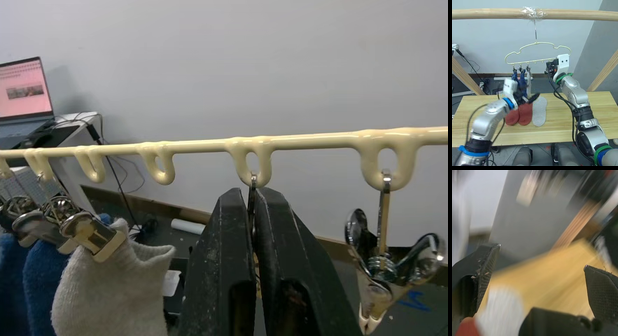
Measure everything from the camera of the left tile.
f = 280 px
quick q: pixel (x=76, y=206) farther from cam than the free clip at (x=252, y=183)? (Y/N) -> Y
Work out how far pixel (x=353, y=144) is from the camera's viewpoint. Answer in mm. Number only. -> 94
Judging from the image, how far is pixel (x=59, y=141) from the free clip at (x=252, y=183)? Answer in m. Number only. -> 0.953
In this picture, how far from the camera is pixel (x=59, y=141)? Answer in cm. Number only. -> 88.1
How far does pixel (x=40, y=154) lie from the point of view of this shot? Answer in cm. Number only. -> 15.0
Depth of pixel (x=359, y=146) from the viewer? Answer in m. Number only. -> 0.093
